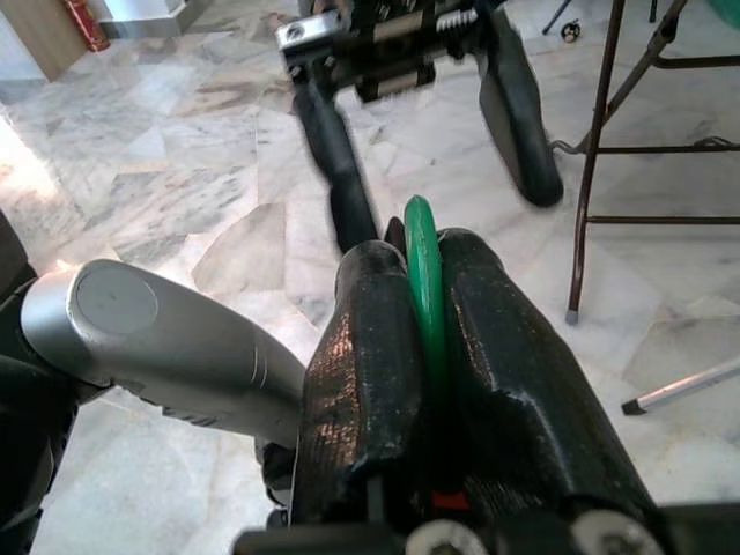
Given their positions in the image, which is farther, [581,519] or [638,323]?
[638,323]

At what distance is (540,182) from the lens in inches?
6.76

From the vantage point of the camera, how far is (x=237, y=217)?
1339 mm

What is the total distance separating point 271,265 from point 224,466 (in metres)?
0.498

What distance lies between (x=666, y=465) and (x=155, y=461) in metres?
0.956

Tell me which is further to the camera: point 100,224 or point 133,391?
point 100,224

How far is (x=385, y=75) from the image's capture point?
196 mm

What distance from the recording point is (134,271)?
0.325 m

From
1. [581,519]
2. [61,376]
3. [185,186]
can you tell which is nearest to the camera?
[581,519]

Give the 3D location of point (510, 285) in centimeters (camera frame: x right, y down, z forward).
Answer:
(2.1, 0.2, 7.0)

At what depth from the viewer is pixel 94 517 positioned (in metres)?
0.873

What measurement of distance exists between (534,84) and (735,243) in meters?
1.207

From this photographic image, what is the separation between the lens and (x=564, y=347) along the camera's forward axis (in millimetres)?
64

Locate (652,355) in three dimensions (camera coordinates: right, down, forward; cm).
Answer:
(57.1, 16.7, 93.6)

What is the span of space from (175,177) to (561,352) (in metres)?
1.619

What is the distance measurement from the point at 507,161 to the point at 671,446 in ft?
2.914

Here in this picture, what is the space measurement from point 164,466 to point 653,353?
1.005 m

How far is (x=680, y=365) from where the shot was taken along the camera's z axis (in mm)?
917

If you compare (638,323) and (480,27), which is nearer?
(480,27)

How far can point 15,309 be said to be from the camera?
0.291 meters

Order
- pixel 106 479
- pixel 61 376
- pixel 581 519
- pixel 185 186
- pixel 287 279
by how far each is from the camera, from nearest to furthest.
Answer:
pixel 581 519 → pixel 61 376 → pixel 106 479 → pixel 287 279 → pixel 185 186

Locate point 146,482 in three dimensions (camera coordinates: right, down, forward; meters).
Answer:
(-0.435, 0.407, 0.899)

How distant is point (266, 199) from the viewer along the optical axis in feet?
4.505
